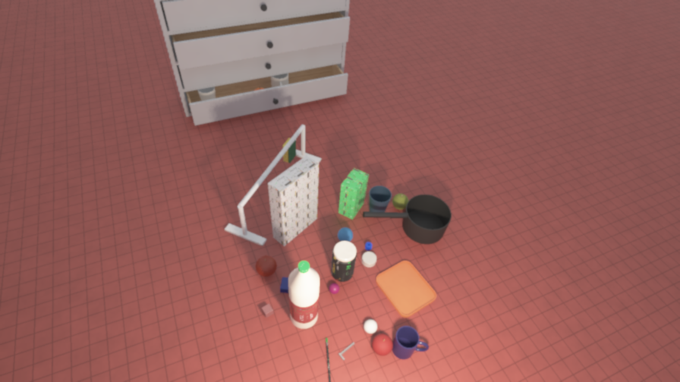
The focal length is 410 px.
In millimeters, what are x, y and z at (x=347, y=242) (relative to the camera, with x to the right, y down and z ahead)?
(26, 171, 1363)

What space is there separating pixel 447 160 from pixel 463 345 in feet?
2.772

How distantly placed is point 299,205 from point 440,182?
0.671m

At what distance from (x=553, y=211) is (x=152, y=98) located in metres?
1.902

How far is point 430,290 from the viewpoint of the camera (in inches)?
56.07

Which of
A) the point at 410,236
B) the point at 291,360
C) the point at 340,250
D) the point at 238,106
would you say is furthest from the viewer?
the point at 238,106

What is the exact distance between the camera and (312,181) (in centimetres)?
140.5

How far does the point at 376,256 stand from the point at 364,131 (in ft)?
2.265

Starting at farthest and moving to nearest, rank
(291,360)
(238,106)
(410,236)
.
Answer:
(238,106)
(410,236)
(291,360)

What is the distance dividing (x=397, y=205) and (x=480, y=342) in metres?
0.570

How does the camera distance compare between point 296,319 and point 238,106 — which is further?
point 238,106

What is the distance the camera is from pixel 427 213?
1.648m

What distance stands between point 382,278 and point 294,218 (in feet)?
1.227

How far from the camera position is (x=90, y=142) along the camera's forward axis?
1.796 meters

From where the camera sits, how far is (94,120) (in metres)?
1.887

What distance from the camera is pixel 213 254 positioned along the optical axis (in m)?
1.468

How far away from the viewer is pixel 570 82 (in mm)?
2348

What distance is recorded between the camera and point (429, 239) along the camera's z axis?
5.022 ft

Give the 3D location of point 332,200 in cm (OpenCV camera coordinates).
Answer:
(-3.2, 3.8, 166.6)

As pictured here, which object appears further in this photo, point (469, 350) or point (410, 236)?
point (410, 236)

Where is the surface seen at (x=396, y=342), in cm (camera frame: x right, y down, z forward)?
(16.7, 44.7, 122.2)

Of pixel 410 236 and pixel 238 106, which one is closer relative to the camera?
pixel 410 236

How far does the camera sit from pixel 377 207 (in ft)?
5.116
